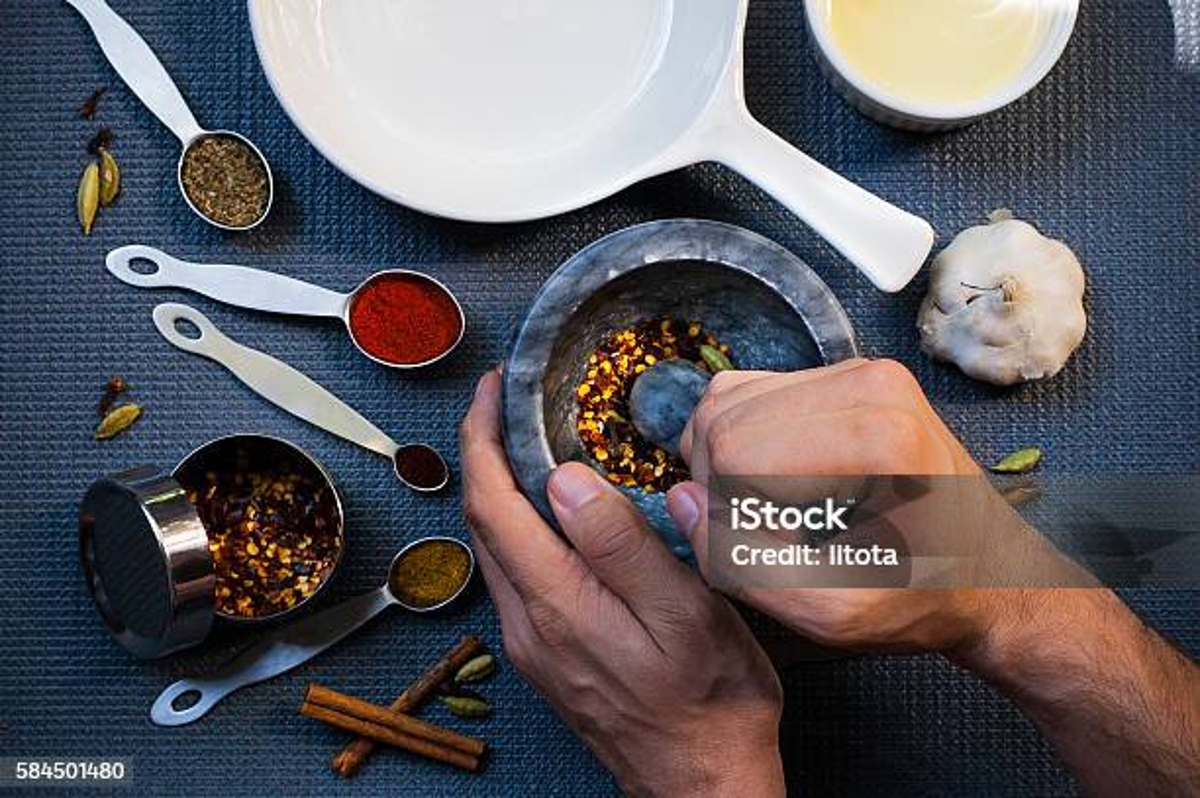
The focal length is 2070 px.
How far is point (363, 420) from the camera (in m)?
0.695
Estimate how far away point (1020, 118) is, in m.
0.707
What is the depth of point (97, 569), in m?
0.688
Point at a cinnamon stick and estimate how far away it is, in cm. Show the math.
Pixel: (391, 736)
Edge pixels: (300, 706), (477, 765)
Apparent size = √((477 − 300)² + (765 − 706)²) = 187 px
Real size ≈ 6.2 cm
Distance = focal length × real size / apparent size = 2070 × 6.2 / 187 = 68.6 cm
